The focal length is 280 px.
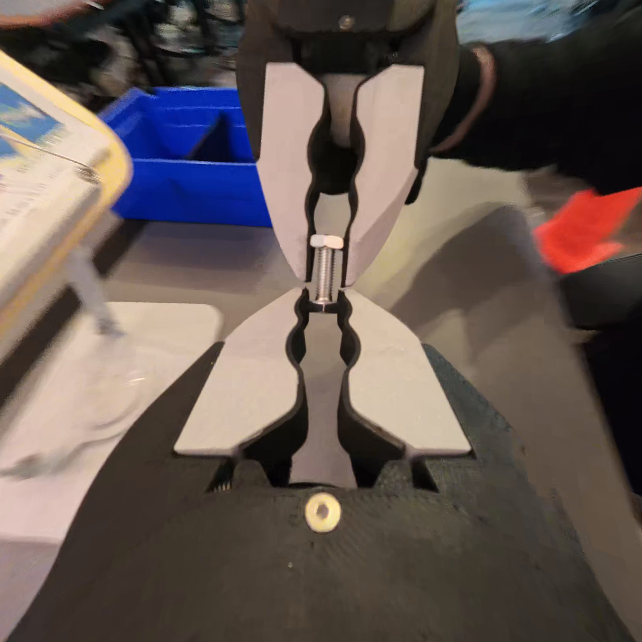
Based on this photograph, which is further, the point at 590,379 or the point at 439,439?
the point at 590,379

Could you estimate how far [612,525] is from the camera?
216mm

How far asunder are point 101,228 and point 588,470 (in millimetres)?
650

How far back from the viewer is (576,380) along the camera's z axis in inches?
10.78

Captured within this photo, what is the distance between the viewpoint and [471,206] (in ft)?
1.361

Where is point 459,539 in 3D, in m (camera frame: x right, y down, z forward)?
(0.022, 0.035, 0.046)

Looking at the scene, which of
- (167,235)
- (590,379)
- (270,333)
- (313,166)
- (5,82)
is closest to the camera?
(270,333)

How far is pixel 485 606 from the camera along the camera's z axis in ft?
0.131

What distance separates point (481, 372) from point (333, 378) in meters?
0.150

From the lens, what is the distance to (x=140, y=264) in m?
0.389

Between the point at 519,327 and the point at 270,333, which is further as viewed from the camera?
the point at 519,327

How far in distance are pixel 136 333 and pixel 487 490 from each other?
363 mm

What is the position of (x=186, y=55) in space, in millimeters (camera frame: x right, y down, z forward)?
(-1321, -2614, 2740)

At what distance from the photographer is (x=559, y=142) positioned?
264 millimetres

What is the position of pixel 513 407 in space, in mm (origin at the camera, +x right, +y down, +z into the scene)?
(181, 81, 264)

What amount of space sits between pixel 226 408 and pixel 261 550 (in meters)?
0.034

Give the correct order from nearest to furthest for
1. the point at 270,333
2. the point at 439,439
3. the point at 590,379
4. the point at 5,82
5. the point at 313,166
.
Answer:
the point at 439,439 < the point at 270,333 < the point at 313,166 < the point at 5,82 < the point at 590,379

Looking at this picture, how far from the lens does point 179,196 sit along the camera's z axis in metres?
0.381

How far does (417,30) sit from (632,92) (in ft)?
0.824

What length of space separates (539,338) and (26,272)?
421mm

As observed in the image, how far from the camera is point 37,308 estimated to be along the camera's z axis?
0.357 m

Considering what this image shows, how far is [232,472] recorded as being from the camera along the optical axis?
2.48 inches

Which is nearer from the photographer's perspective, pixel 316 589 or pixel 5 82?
pixel 316 589
